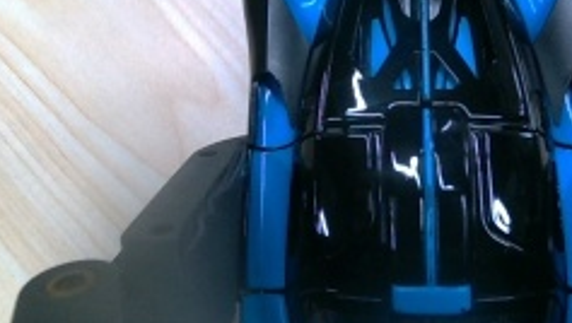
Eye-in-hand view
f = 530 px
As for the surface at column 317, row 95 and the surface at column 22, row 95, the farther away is the surface at column 22, row 95.
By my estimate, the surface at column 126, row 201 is 6.0 inches from the camera.
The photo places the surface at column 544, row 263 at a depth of 2.8 inches.
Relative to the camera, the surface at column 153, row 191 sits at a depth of 6.0 inches.
